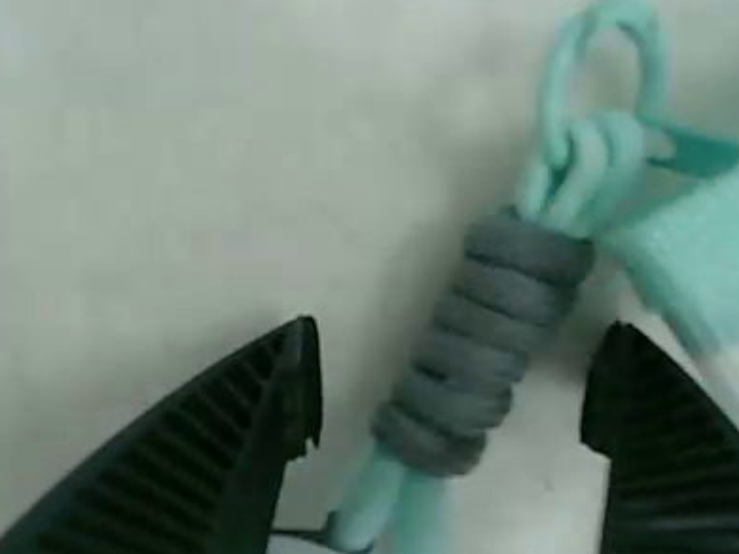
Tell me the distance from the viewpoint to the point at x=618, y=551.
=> 93 mm
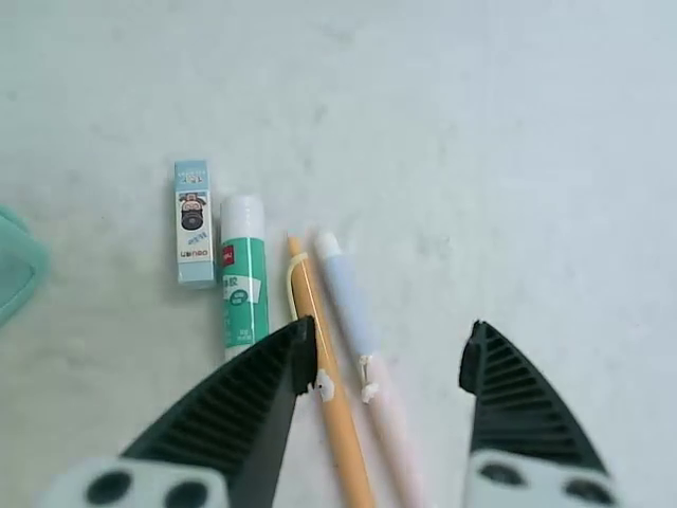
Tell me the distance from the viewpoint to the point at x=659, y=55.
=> 305 mm
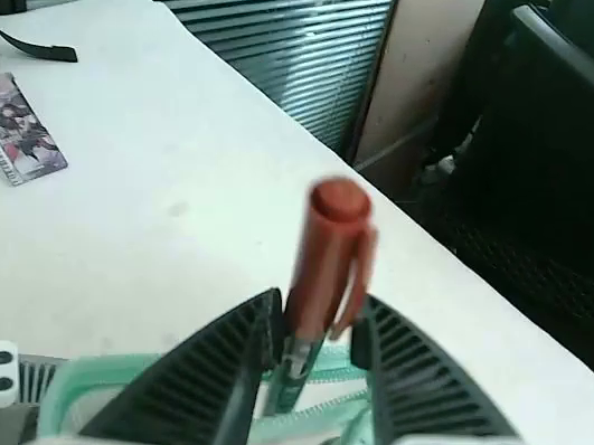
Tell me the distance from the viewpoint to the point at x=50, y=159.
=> 409 mm
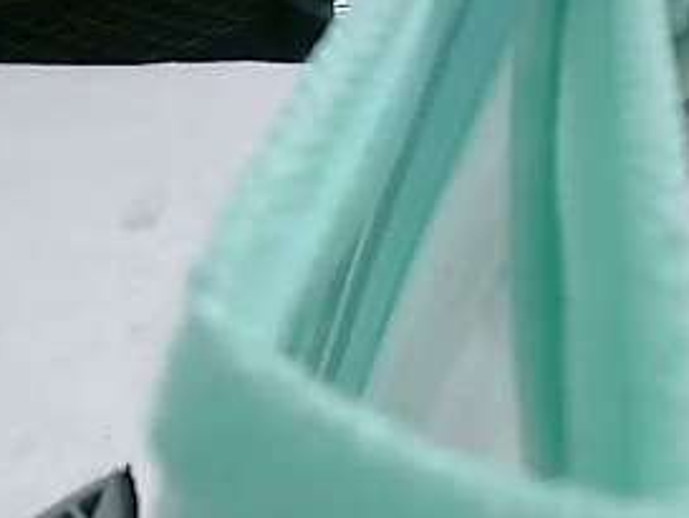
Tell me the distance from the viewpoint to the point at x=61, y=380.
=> 324 mm
